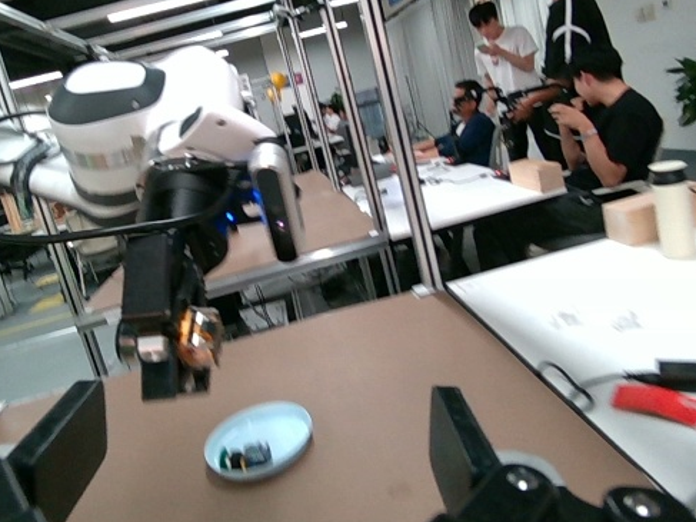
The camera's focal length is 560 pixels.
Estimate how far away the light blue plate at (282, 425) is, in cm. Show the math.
True span ≈ 18.1 cm
Opposite edges: (207, 459), (311, 424)
Apparent span = √((311 − 207)² + (459 − 424)²) = 110 px
Depth = focal length × true span / apparent span = 560 × 18.1 / 110 = 92.1 cm
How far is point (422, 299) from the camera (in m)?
1.386
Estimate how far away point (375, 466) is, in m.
0.811
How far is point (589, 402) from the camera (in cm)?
83.8
